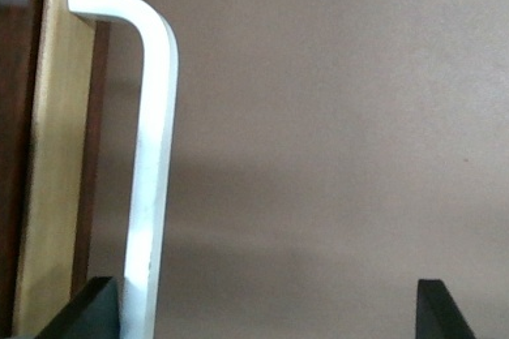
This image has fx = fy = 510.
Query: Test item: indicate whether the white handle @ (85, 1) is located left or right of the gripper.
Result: Left.
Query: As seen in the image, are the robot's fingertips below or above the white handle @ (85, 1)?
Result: Below.
